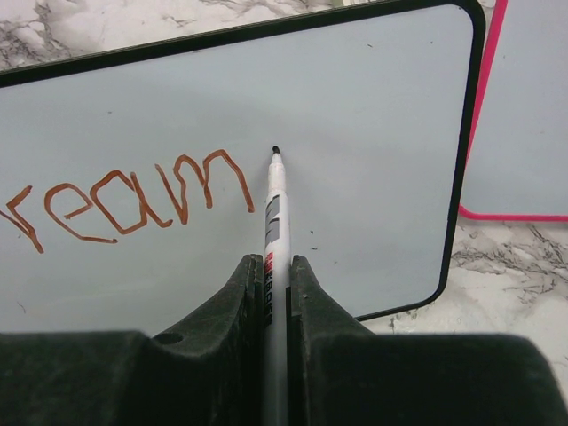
camera depth of the surface at x=211, y=240:
0.220 meters
direct distance the surface at x=468, y=58–the surface at x=211, y=240:
0.162 meters
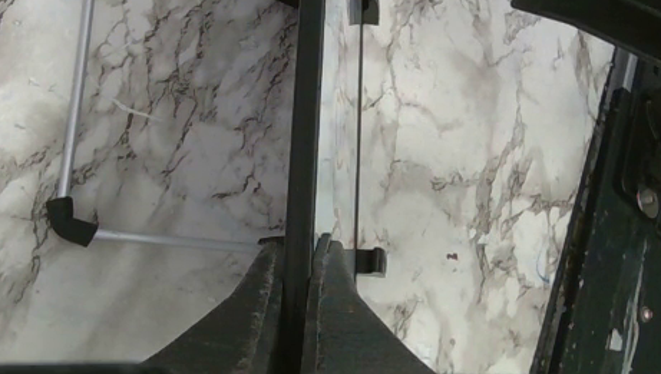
camera depth of the surface at x=655, y=101:
0.550 meters
direct distance the surface at x=237, y=13–the surface at x=220, y=241:
0.130 meters
